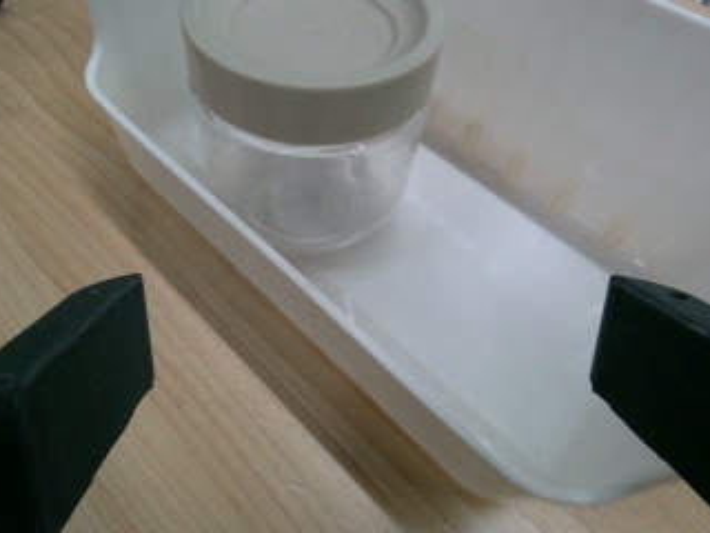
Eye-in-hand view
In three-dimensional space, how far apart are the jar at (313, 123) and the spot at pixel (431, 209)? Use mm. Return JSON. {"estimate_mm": 105}
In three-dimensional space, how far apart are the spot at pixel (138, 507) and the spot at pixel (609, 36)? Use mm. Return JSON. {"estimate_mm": 224}
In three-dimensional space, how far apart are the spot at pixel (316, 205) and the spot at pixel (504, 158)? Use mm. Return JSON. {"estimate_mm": 104}
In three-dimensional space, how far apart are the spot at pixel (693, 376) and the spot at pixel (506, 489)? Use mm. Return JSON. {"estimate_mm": 65}
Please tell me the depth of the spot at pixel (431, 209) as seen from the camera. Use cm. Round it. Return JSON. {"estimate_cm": 22}
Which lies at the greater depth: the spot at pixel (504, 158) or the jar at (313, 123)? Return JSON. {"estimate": "spot at pixel (504, 158)"}
